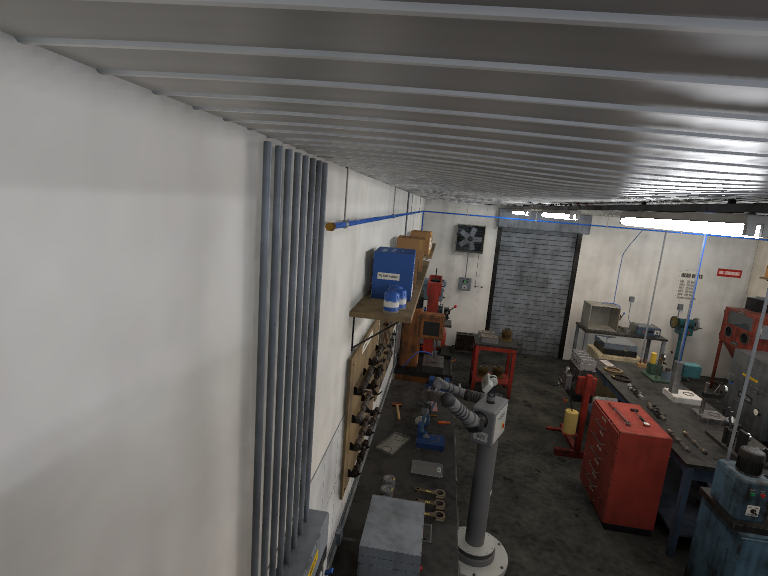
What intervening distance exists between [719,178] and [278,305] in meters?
1.026

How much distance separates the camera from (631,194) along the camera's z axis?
4.843ft

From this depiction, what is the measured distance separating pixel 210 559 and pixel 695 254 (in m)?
9.328

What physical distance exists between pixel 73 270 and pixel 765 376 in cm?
752.1

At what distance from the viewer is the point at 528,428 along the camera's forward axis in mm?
5782

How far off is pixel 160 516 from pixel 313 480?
1110 mm

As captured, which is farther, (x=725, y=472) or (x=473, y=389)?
(x=473, y=389)

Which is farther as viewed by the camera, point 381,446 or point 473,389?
point 473,389

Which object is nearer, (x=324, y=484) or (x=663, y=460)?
(x=324, y=484)

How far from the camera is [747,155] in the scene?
24.42 inches

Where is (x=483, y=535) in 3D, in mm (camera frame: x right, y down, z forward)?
(769, 1913, 3482)

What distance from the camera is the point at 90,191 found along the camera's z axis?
1.732 ft

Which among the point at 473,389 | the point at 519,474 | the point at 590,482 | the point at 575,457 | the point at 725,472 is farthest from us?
the point at 473,389

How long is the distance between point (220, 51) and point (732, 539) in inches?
157.84

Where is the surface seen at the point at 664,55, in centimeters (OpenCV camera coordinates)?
(19.6, -16.3, 31.5)

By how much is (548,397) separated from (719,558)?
3.760 m

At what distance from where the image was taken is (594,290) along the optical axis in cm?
839.7

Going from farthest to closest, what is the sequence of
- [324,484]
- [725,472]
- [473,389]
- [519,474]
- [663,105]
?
1. [473,389]
2. [519,474]
3. [725,472]
4. [324,484]
5. [663,105]

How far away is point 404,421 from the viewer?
3879mm

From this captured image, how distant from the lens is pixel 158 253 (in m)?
0.667

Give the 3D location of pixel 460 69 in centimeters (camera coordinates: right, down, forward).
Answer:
(6.7, -19.2, 39.6)

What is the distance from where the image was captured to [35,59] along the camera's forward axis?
443 millimetres

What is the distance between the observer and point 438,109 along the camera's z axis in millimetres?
567
